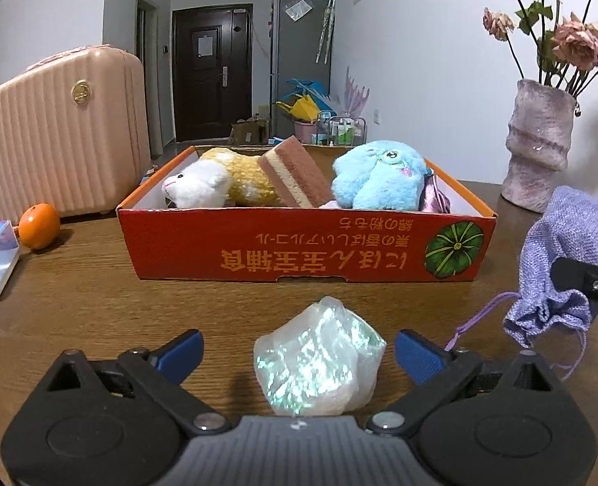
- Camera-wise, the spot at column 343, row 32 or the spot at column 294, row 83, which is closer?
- The spot at column 343, row 32 is closest.
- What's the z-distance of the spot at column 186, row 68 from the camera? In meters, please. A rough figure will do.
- It's about 3.77m away.
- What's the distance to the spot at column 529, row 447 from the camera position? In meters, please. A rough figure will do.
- 0.04m from the camera.
